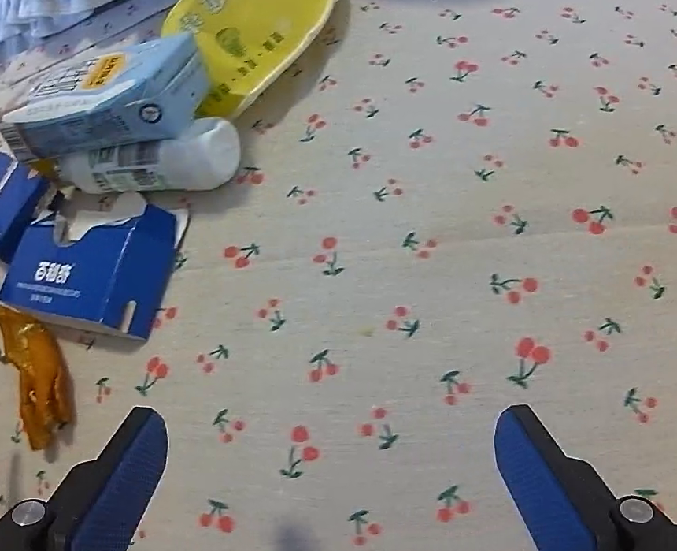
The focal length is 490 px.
Point [349, 76] further away than point [70, 518]?
yep

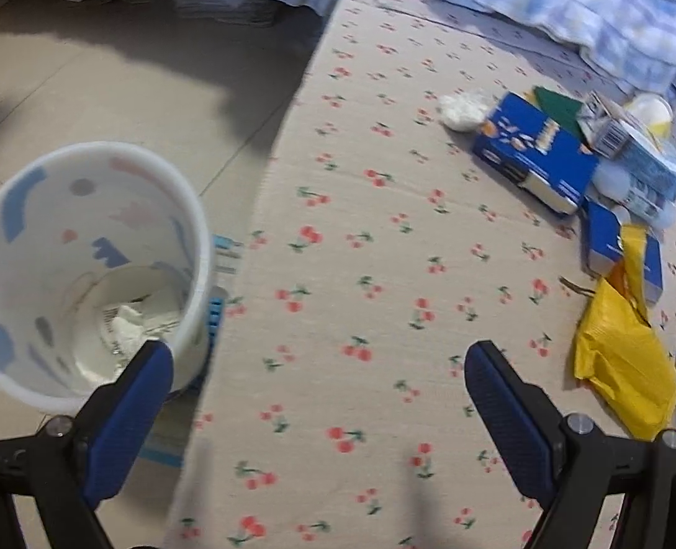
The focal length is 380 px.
Point [170, 79] further away than point [480, 429]?
yep

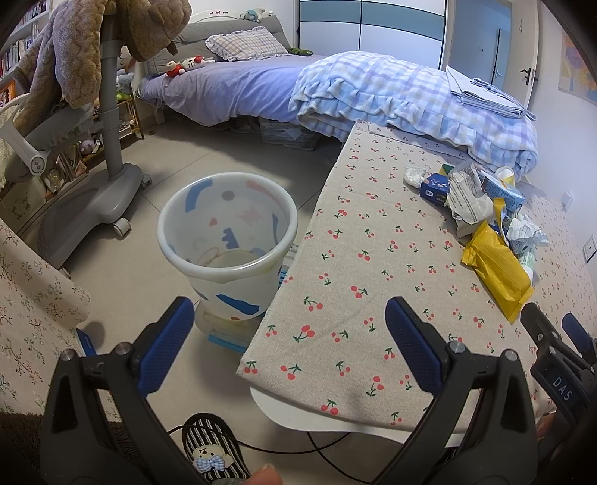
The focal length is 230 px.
Point [391, 255] further away than point [329, 414]?
yep

